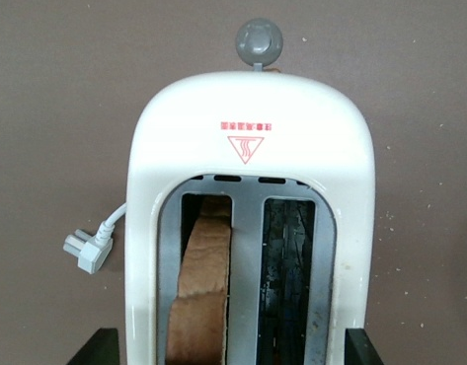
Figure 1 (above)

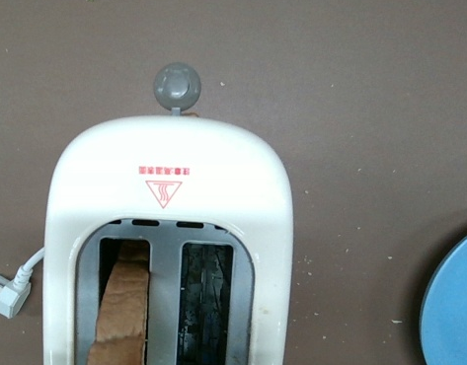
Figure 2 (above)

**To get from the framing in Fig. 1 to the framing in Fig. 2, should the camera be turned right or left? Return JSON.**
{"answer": "right"}

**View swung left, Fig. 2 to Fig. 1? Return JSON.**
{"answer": "yes"}

